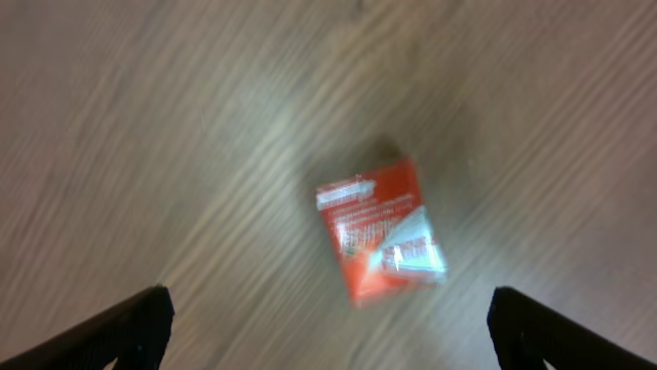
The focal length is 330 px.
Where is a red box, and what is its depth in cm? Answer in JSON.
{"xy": [380, 231], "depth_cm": 22.7}
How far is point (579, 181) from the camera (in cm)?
24.8
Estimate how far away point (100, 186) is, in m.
0.264
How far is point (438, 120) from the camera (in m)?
0.246
